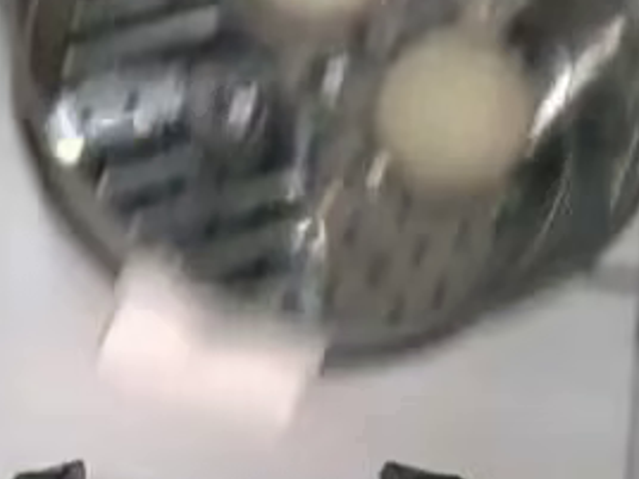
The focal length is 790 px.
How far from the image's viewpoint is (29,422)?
0.447m

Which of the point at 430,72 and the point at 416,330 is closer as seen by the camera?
the point at 416,330

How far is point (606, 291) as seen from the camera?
0.581 metres

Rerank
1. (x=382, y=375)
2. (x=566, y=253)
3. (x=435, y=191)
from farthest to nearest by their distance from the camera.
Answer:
(x=382, y=375)
(x=435, y=191)
(x=566, y=253)

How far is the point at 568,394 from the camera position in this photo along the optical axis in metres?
0.549

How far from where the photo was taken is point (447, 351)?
1.755 ft

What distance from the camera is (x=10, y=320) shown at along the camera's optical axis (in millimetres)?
462

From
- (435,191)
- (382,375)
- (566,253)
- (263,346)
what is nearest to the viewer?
(263,346)

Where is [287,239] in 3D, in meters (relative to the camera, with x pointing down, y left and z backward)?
(0.000, 0.016, -0.370)

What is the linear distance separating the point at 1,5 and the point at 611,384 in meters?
0.455

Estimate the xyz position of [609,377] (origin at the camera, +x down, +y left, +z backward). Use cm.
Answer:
(9.4, -19.3, -56.1)

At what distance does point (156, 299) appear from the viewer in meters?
0.293

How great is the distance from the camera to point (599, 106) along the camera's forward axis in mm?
399

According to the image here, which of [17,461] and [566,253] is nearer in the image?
[566,253]

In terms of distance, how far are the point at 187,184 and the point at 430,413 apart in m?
0.245

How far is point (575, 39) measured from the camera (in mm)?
413

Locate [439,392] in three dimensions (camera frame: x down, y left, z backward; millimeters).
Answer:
(100, -76, -525)

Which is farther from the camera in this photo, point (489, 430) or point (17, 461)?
point (489, 430)

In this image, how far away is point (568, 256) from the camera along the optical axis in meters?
0.352

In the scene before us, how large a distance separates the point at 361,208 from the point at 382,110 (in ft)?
0.164

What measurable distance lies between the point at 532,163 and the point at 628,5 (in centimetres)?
8.0

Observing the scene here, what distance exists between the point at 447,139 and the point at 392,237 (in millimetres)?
51

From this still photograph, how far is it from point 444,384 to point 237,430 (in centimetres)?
14.1
